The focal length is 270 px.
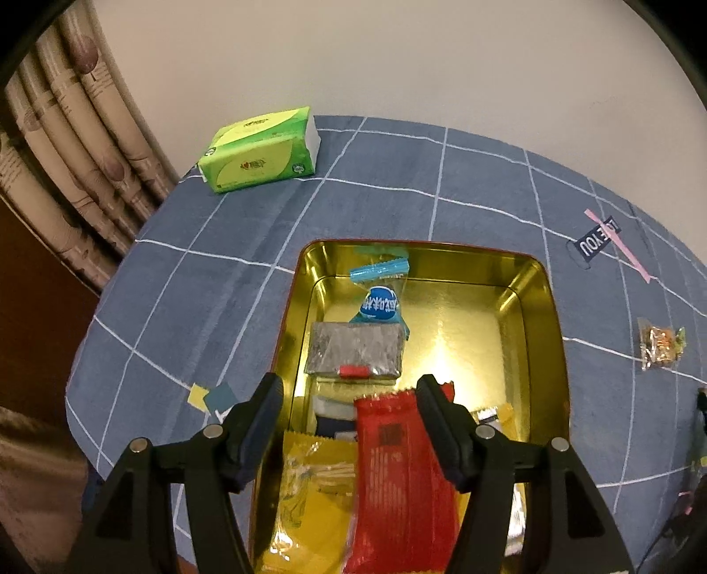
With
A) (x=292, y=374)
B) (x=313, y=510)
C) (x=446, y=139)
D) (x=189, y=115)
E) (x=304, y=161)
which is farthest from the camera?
(x=189, y=115)

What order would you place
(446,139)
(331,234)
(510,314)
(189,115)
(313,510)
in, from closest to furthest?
(313,510) < (510,314) < (331,234) < (446,139) < (189,115)

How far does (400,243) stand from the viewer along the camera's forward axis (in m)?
0.177

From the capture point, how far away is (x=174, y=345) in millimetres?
212

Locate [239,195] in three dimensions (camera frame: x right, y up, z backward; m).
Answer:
(-0.133, 0.133, -0.295)

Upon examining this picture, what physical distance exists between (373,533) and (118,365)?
0.284 metres

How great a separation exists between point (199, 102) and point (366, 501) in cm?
68.1

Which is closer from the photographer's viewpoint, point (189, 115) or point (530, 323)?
point (530, 323)

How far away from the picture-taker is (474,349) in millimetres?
185

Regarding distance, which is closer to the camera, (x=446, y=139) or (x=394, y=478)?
(x=394, y=478)

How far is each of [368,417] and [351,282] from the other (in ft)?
0.356

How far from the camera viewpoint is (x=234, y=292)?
22.8 cm

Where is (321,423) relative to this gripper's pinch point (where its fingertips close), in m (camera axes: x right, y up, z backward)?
(-0.017, -0.040, -0.029)

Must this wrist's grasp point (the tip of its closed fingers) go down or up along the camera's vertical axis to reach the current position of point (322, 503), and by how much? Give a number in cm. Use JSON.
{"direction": "down", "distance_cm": 7.5}

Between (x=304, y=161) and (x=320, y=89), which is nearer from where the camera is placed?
(x=304, y=161)

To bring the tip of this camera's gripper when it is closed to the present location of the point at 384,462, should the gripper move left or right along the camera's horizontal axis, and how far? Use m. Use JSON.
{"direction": "right", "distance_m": 0.019}

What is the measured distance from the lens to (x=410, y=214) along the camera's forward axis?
0.248 metres

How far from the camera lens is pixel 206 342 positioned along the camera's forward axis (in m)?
0.209

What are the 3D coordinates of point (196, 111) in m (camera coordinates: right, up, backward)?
(-0.332, 0.423, -0.413)

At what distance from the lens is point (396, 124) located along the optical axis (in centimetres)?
33.7

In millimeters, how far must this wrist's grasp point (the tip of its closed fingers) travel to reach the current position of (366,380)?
57

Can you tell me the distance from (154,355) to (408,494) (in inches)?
9.53

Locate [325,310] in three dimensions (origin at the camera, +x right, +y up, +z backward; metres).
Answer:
(-0.018, -0.005, -0.210)

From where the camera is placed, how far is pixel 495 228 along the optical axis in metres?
0.233

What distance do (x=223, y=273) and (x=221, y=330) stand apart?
60mm

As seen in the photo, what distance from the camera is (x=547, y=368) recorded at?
143 millimetres

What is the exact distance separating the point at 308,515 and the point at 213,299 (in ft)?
0.639
